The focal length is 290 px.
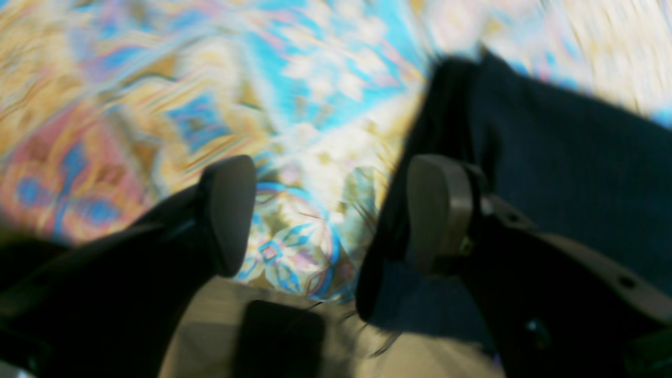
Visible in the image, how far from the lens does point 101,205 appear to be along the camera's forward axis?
16.9cm

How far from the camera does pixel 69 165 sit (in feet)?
0.543

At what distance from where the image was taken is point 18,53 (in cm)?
15.7

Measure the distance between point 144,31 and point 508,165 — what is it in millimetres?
229

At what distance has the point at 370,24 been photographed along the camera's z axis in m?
0.167

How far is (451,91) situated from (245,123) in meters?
0.125

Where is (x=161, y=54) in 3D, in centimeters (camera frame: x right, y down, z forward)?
(-10.3, -7.8, 16.2)

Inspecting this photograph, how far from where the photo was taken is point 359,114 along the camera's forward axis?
0.563ft

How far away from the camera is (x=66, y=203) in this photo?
16.7 centimetres

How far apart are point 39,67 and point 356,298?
0.231 meters

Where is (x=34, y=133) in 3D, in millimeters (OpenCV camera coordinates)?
(-178, -34, 162)

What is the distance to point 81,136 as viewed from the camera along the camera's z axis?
0.539 ft

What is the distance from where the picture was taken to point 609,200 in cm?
18.4

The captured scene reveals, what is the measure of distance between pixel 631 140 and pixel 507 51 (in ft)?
0.327

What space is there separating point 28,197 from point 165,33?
126 millimetres

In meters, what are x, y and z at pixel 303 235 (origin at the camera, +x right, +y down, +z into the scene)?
(-0.024, 0.027, 0.178)

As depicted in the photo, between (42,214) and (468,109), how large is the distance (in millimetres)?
262

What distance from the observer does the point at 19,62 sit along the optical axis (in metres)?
0.158
